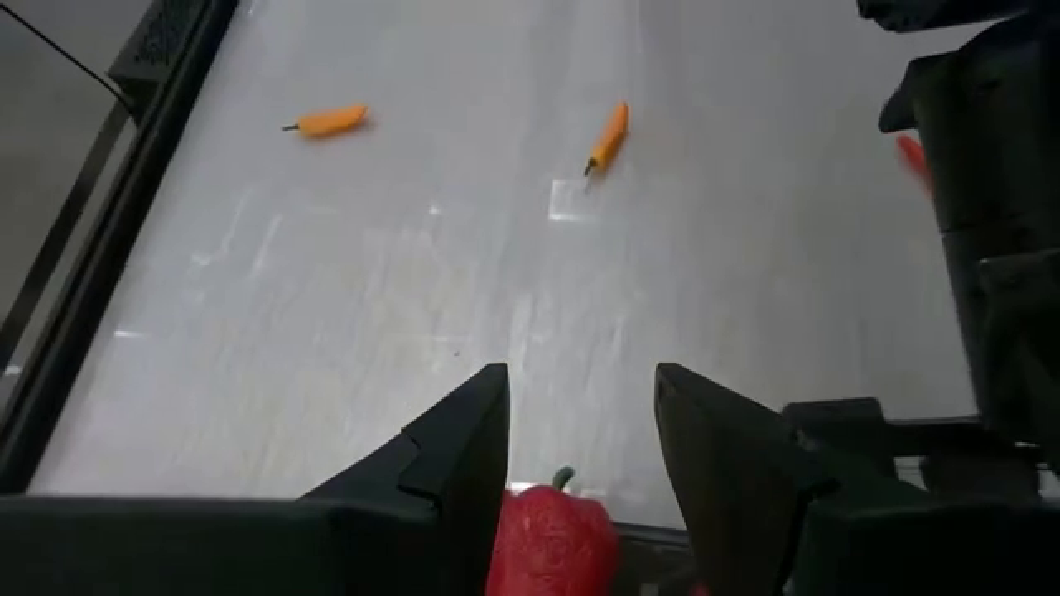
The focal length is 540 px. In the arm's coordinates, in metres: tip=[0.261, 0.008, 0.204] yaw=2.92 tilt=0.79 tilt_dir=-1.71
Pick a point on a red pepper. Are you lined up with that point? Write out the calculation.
Red pepper: pixel (547, 543)
Going straight down, the gripper lands at: (584, 497)
Offset right in the image: about -0.013 m
Offset up in the image: about -0.027 m
Image right, in the arm's axes = (cos(yaw), sin(yaw)) = (cos(2.92), sin(2.92)) = (-0.976, 0.220)
Image up, in the arm's axes = (-sin(yaw), cos(yaw)) = (-0.220, -0.976)
Move = offset right * image right + offset up * image up = -0.013 * (-0.976, 0.220) + (-0.027) * (-0.220, -0.976) = (0.019, 0.023) m
Target = tip + move = (0.261, 0.008) + (0.019, 0.023) = (0.280, 0.031) m
Length of the move = sqrt(0.019^2 + 0.023^2) = 0.030 m
Lined up (within 0.02 m)? 0.030 >= 0.02, so no
